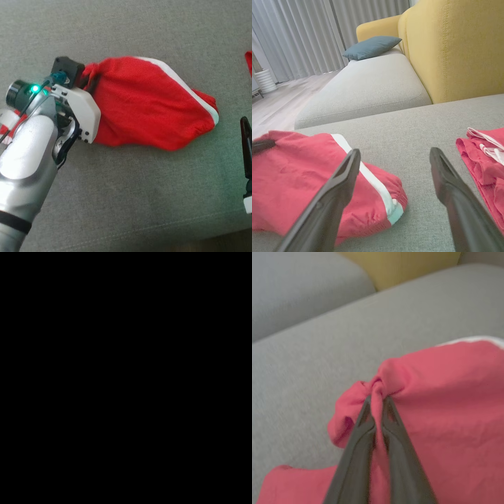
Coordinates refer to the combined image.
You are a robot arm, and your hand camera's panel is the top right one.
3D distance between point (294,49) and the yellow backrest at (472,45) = 397.2 centimeters.
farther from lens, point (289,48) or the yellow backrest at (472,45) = Point (289,48).
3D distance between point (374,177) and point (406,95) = 50.7 centimeters.
